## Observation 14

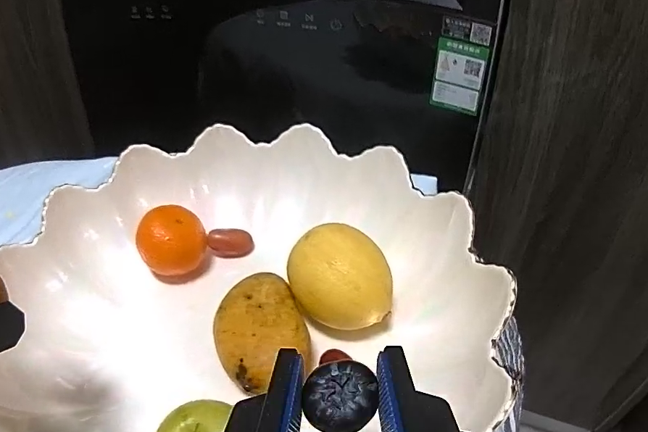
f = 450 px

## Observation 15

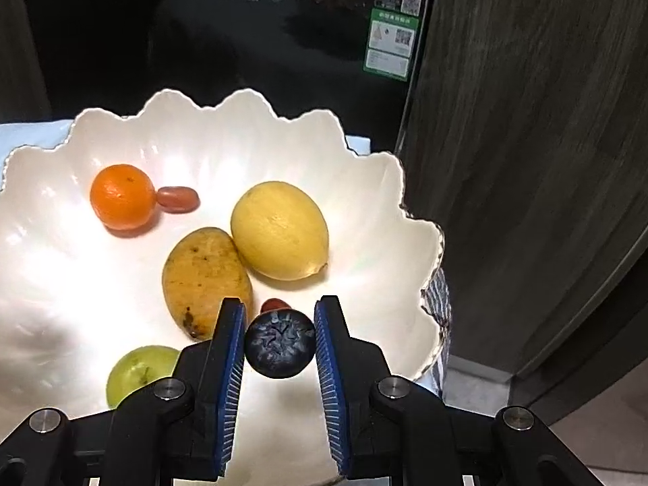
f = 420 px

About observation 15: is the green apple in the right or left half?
left
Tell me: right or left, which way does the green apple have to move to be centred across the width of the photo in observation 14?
right
